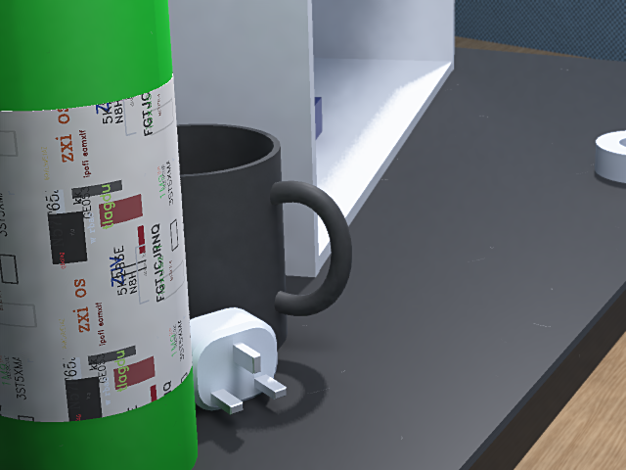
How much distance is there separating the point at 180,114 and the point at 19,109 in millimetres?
260

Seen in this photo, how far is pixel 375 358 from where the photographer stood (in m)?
0.598

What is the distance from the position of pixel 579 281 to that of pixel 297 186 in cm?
18.4

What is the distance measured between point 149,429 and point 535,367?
19.4 cm

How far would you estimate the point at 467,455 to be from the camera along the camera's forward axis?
1.679 feet

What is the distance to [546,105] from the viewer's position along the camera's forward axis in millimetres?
1025

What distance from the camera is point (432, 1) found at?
1132mm

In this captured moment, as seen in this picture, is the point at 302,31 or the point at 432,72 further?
the point at 432,72

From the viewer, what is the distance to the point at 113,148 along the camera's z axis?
1.437ft

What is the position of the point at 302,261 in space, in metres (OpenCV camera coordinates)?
(-0.006, 0.014, 0.694)

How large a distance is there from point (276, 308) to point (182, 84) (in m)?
0.145

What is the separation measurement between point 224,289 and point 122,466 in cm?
12.2

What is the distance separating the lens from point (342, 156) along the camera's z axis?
87.9 centimetres

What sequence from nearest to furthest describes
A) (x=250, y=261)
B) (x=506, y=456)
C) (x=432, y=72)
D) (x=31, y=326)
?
(x=31, y=326) → (x=506, y=456) → (x=250, y=261) → (x=432, y=72)

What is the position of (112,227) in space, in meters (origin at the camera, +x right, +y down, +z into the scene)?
(-0.069, -0.003, 0.446)

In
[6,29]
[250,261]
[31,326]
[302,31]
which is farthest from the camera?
[302,31]

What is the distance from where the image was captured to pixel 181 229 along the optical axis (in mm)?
482

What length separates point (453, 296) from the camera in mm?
665

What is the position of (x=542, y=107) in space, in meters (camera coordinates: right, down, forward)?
(0.182, -0.101, 1.020)

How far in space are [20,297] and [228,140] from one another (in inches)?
8.10

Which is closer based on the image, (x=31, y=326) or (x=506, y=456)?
(x=31, y=326)

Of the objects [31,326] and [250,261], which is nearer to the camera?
[31,326]

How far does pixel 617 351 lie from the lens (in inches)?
91.72
